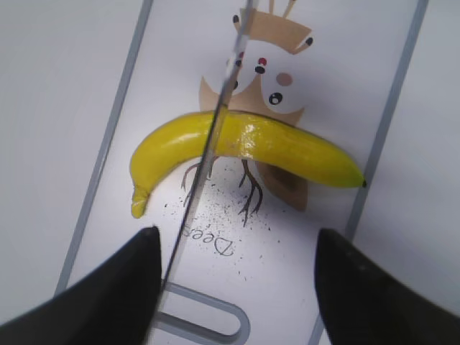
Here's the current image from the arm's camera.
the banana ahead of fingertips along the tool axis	15 centimeters
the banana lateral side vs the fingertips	Right
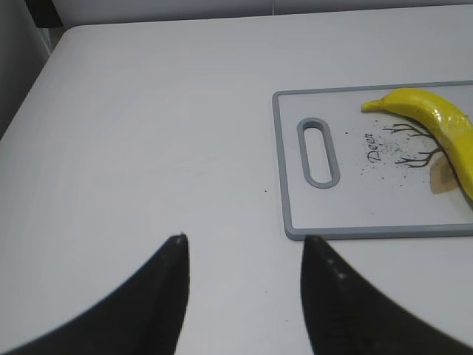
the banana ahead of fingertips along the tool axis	30 centimeters
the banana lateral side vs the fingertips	Right
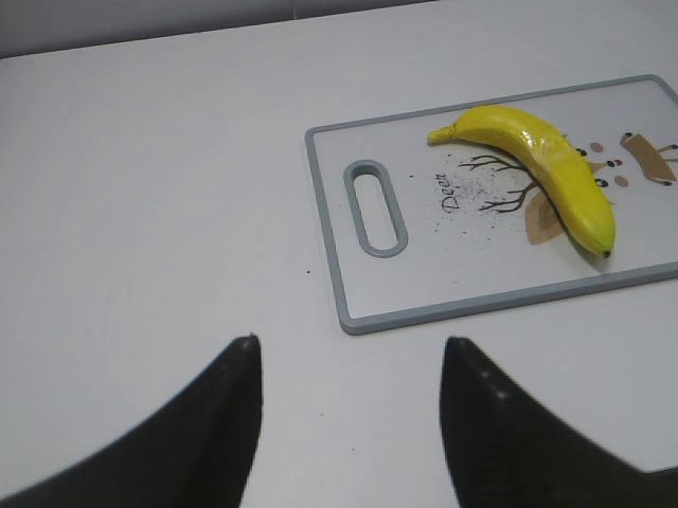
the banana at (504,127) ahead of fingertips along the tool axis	36 centimeters
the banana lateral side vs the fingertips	Right
